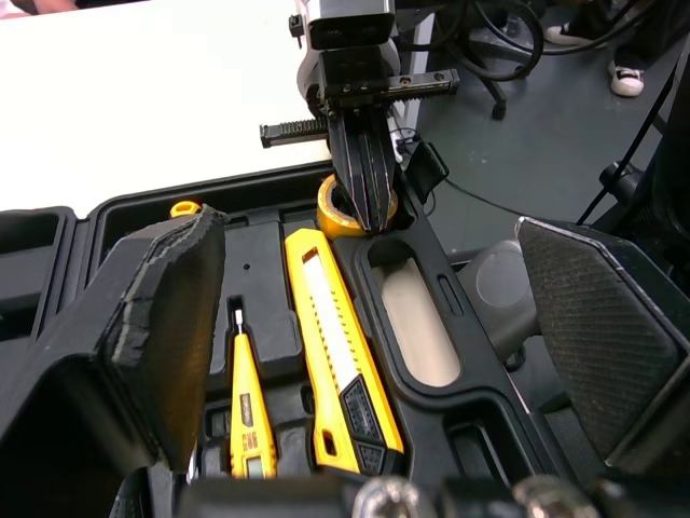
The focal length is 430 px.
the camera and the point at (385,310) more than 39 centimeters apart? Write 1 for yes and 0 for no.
0

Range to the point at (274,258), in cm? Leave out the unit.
25

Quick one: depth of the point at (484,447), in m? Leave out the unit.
0.19

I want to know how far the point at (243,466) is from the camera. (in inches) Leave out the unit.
7

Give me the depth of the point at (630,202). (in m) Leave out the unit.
0.45

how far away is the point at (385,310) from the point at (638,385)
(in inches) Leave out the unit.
6

